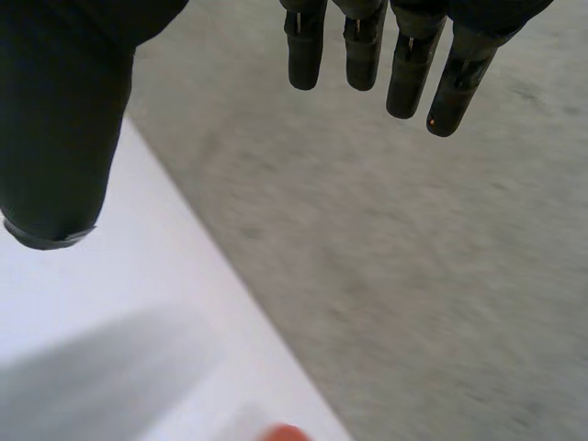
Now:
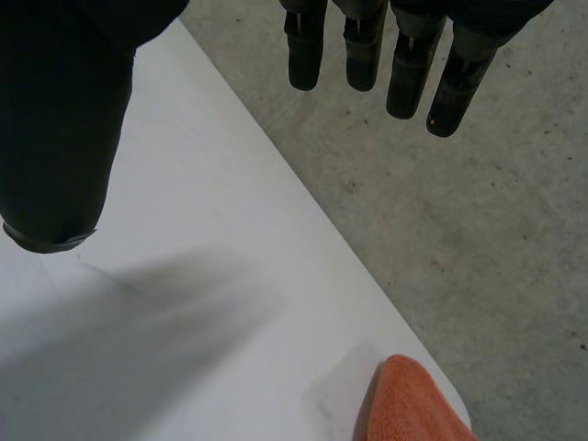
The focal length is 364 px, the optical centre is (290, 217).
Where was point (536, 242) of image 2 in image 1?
[428, 291]
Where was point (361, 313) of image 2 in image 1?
[250, 373]
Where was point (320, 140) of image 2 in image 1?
[221, 181]
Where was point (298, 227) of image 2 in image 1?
[184, 276]
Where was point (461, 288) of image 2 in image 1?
[360, 339]
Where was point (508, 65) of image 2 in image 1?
[400, 121]
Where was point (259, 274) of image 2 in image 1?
[112, 339]
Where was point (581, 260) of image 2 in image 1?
[467, 309]
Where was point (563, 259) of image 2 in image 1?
[452, 308]
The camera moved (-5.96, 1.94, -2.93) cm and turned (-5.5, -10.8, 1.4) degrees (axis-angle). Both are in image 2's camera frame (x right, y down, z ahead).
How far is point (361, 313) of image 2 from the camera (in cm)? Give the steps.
Match in image 1: (250, 373)
Lens distortion: small
Without the rotation = (250, 373) rotated by (5.5, 10.8, -1.4) degrees = (322, 333)
Parallax in x = 322 − 361 = -39 px
Pixels from centre = 322 − 290 = 32 px
Depth = (focal length × move right − pixels from centre × move ahead) ÷ parallax = (364 × (-5.96) − 32 × (-2.93)) ÷ (-39) = (-2169.44 − (-93.76)) ÷ (-39) = -2075.68 ÷ (-39) = 53.2 cm
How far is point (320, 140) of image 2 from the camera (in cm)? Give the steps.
Match in image 1: (221, 181)
Lens distortion: small
Without the rotation = (221, 181) rotated by (5.5, 10.8, -1.4) degrees = (289, 147)
Parallax in x = 289 − 320 = -31 px
Pixels from centre = 289 − 290 = -1 px
Depth = (focal length × move right − pixels from centre × move ahead) ÷ parallax = (364 × (-5.96) − (-1) × (-2.93)) ÷ (-31) = (-2169.44 − 2.93) ÷ (-31) = -2172.37 ÷ (-31) = 70.1 cm
